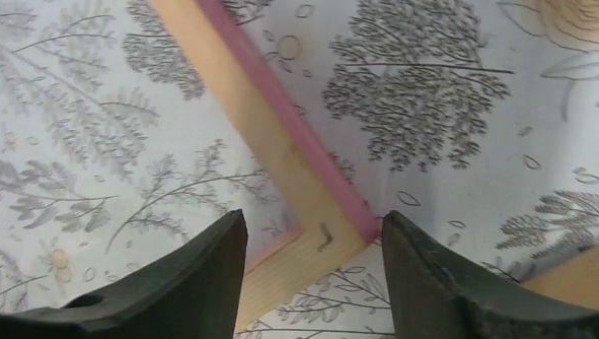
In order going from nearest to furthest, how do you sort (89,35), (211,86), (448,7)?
(448,7) < (211,86) < (89,35)

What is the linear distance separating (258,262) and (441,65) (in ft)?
0.325

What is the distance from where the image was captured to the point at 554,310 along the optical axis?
65 mm

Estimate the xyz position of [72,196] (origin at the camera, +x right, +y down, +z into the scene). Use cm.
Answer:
(-11.0, 1.3, 21.6)

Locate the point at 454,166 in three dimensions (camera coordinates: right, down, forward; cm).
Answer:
(5.0, -0.1, 14.0)

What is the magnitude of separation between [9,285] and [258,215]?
0.555ft

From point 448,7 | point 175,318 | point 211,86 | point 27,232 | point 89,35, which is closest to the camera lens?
point 175,318

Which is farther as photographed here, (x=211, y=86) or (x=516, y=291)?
(x=211, y=86)

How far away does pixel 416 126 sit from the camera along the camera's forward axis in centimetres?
14.4

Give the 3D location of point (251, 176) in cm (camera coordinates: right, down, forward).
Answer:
(-1.8, 0.3, 17.2)

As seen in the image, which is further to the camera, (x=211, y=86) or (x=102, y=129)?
(x=102, y=129)

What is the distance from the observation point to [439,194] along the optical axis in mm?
143

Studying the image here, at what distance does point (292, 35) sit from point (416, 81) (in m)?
0.048

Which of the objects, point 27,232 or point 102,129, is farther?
point 27,232

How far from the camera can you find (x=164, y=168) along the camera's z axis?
0.190 meters

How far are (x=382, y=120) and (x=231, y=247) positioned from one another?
0.066 metres

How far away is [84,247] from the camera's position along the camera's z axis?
0.714 feet

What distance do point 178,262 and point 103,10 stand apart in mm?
142

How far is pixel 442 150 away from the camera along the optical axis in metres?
0.141

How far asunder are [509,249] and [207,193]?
115 millimetres

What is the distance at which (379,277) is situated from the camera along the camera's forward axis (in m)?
0.156

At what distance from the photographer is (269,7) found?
0.160m

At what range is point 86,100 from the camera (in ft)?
0.669
